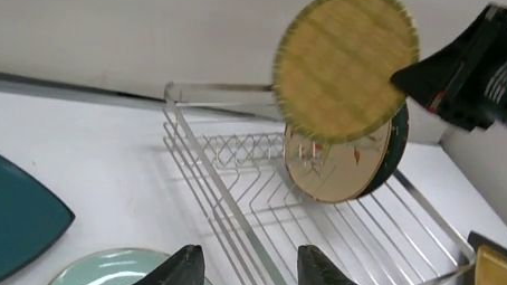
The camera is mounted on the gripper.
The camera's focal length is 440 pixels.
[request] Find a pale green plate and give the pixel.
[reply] (106, 276)
